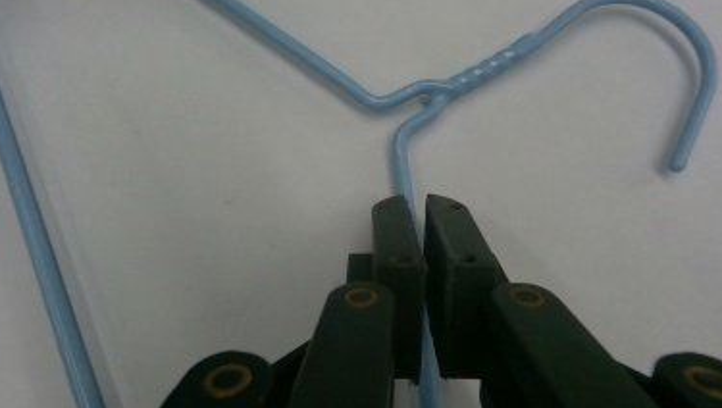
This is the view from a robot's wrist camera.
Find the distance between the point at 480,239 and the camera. The point at 480,239 is at a depth of 7.7 centimeters.
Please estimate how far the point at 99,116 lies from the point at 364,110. The point at 364,110 lies at a distance from the point at 99,116 of about 8.0 centimeters.
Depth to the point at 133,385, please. Seen from the camera, the point at 133,385 lies at a depth of 10.5 centimeters.
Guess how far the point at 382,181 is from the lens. The point at 382,181 has a depth from the camera of 11.9 centimeters.
